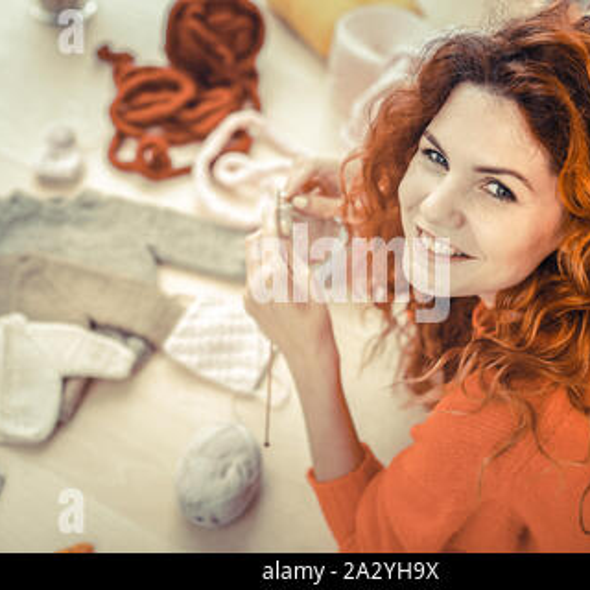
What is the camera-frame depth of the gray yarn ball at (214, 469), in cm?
79.9
